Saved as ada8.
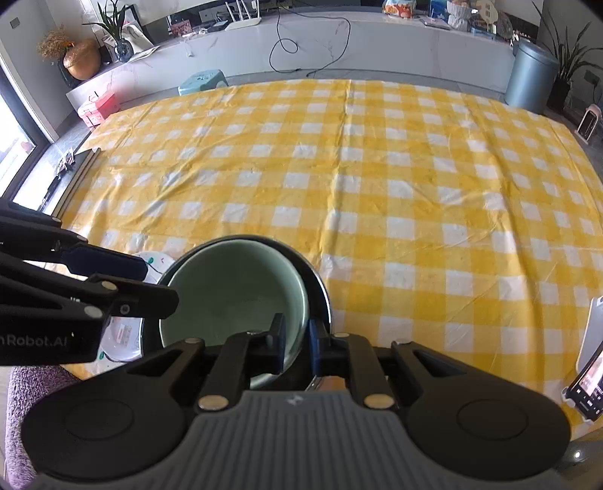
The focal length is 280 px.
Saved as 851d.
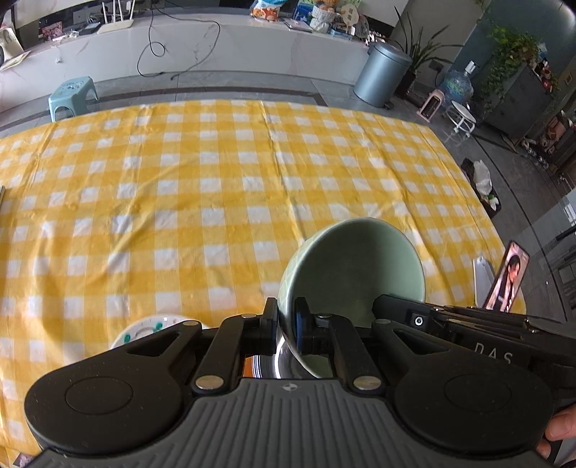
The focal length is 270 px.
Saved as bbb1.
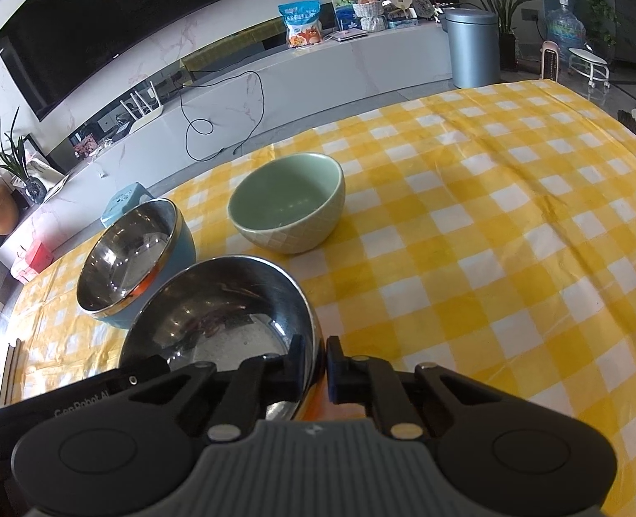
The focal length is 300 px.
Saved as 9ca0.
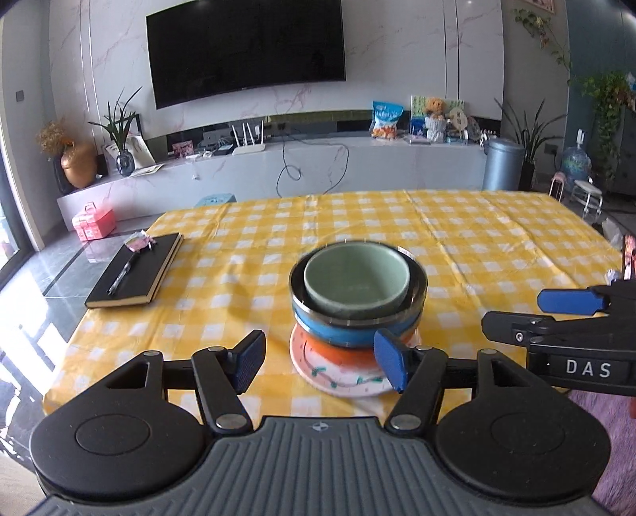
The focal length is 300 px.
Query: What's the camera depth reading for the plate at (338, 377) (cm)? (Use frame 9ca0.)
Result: 29.2 centimetres or so.
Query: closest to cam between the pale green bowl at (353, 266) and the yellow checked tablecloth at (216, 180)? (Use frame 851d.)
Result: The pale green bowl sits closer.
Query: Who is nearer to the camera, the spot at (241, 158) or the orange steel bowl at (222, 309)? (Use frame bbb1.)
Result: It looks like the orange steel bowl at (222, 309) is nearer.
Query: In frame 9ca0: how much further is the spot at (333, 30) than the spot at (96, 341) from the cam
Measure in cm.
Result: 97.5 centimetres more distance.
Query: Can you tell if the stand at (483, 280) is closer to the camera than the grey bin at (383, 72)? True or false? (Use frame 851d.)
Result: True.
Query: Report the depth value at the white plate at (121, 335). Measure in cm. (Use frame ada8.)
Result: Estimated at 24.8 centimetres.
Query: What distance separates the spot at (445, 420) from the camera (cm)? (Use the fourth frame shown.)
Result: Close to 5.7 centimetres.
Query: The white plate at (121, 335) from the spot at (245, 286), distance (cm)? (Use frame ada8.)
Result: Approximately 18.5 centimetres.
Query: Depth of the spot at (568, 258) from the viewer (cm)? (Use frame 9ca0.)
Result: It's about 44.7 centimetres away.
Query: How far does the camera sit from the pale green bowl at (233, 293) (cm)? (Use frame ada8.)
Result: 17.3 centimetres, roughly.
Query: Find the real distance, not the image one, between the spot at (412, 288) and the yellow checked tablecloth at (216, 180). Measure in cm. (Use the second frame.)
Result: approx 31.2 centimetres
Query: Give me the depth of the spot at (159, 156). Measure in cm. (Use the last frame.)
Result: It's 182.6 centimetres away.
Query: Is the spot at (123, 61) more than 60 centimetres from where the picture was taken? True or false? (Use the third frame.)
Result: True.
